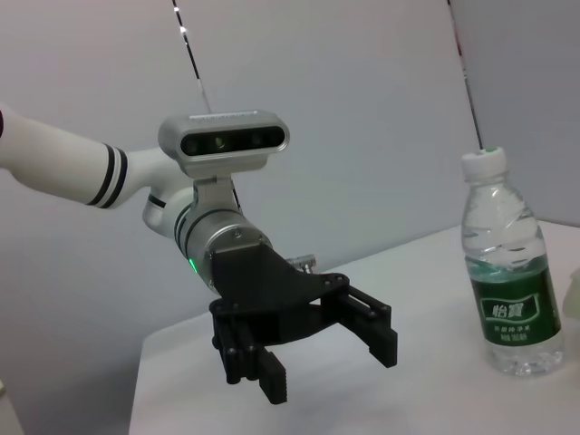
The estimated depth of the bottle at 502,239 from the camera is 42.0cm.
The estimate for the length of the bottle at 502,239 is 18.0cm.
